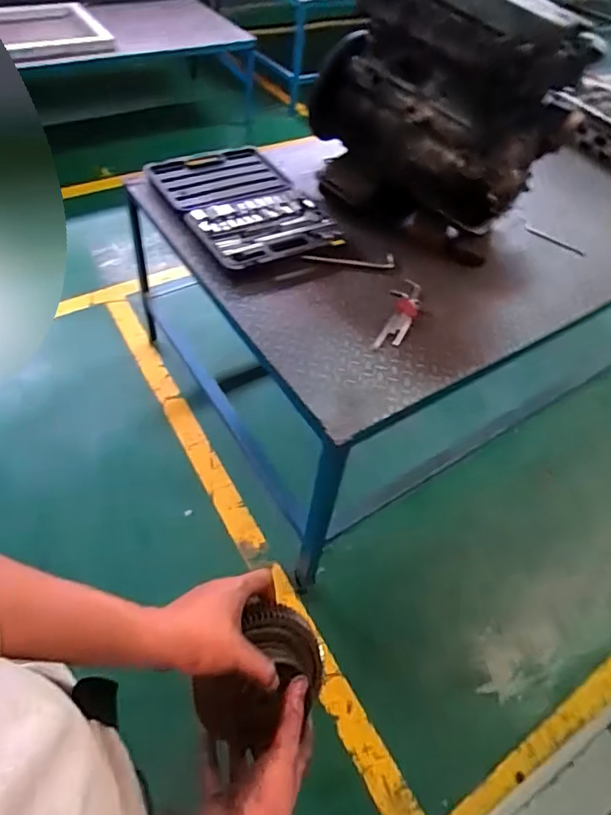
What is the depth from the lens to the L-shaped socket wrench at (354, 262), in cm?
134.4
